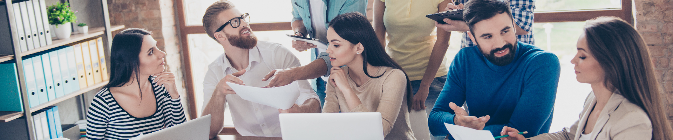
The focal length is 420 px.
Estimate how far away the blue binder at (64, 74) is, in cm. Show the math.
Edge pixels: (61, 48), (68, 93)
True size ≈ 27.9 cm
Size in the image = sqrt((68 - 61)^2 + (93 - 48)^2) = 46 px
Distance from the camera = focal length * true size / size in the image = 420 * 27.9 / 46 = 254.7 cm
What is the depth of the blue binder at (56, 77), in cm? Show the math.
Edge pixels: (53, 50), (60, 96)
True size ≈ 27.5 cm
Size in the image = sqrt((60 - 53)^2 + (96 - 50)^2) = 47 px
Distance from the camera = focal length * true size / size in the image = 420 * 27.5 / 47 = 245.7 cm
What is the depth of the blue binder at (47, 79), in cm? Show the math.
Edge pixels: (44, 52), (52, 100)
True size ≈ 27.9 cm
Size in the image = sqrt((52 - 44)^2 + (100 - 52)^2) = 49 px
Distance from the camera = focal length * true size / size in the image = 420 * 27.9 / 49 = 239.1 cm
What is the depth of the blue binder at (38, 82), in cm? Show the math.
Edge pixels: (35, 55), (44, 103)
True size ≈ 27.2 cm
Size in the image = sqrt((44 - 35)^2 + (103 - 55)^2) = 49 px
Distance from the camera = focal length * true size / size in the image = 420 * 27.2 / 49 = 233.1 cm
